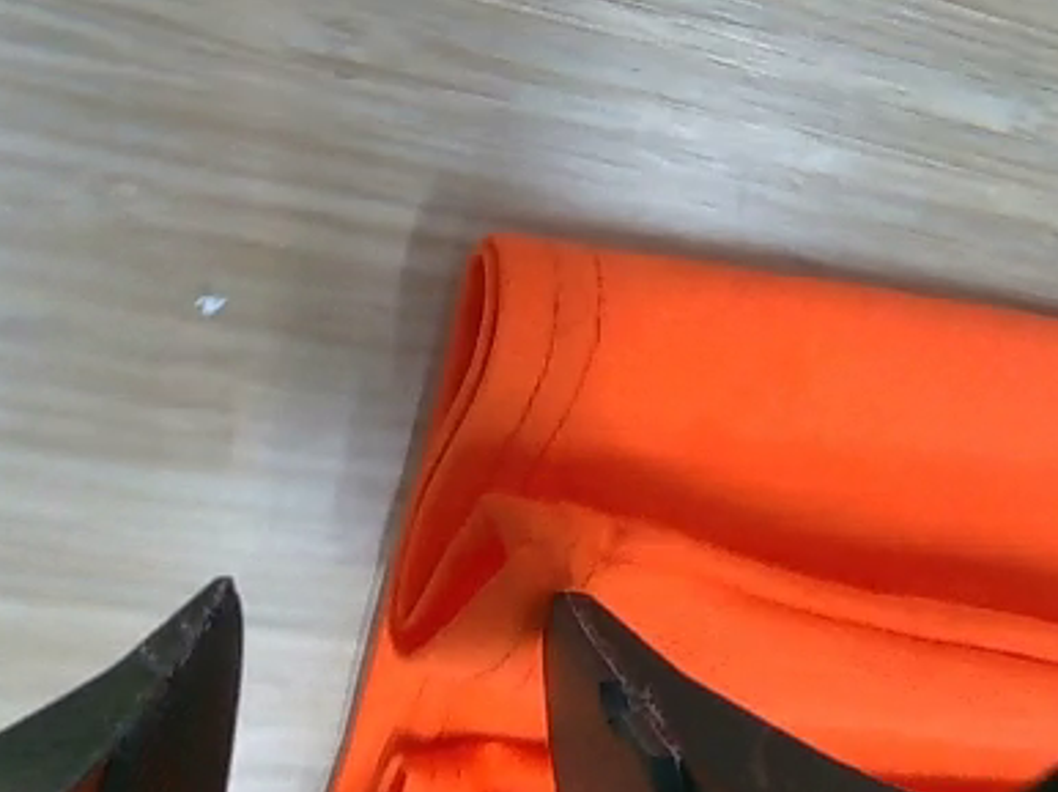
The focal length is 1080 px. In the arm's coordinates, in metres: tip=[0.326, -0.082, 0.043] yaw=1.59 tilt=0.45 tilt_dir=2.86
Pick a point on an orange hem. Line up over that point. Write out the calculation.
Orange hem: pixel (864, 445)
Where the gripper would land: (373, 504)
Gap right in the image: about 0.079 m
Gap up in the image: about 0.010 m
Image right, in the arm's axes = (cos(yaw), sin(yaw)) = (cos(1.59), sin(1.59)) = (-0.019, 1.000)
Image up, in the arm's axes = (-sin(yaw), cos(yaw)) = (-1.000, -0.019)
Move = gap right * image right + gap up * image up = 0.079 * (-0.019, 1.000) + 0.010 * (-1.000, -0.019) = (-0.012, 0.079) m
New position = tip + move = (0.326, -0.082) + (-0.012, 0.079) = (0.314, -0.003) m
Distance to move = sqrt((-0.012)^2 + 0.079^2) = 0.080 m
Already lined up (within 0.02 m)? 0.080 >= 0.02, so no
